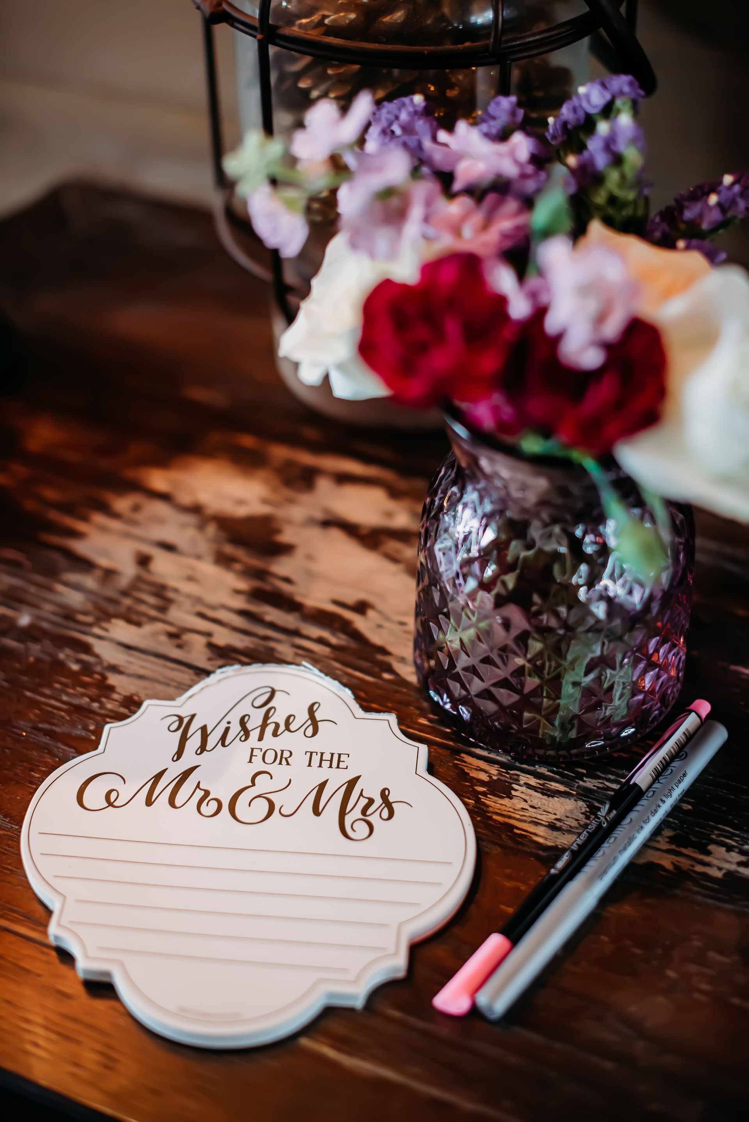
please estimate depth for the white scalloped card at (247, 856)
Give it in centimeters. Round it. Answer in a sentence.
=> Looking through the camera, the white scalloped card at (247, 856) is about 40 centimeters away.
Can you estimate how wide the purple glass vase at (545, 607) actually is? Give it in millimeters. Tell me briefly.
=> The purple glass vase at (545, 607) is roughly 87 millimeters across.
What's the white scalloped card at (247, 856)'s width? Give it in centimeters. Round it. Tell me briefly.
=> The white scalloped card at (247, 856) measures 12 centimeters across.
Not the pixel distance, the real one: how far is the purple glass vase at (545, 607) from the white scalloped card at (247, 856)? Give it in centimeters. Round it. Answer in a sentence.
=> The distance from the purple glass vase at (545, 607) to the white scalloped card at (247, 856) is 11 centimeters.
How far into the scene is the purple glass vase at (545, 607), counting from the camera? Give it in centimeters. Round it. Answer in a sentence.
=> Measured from the camera, the purple glass vase at (545, 607) is 40 centimeters away.
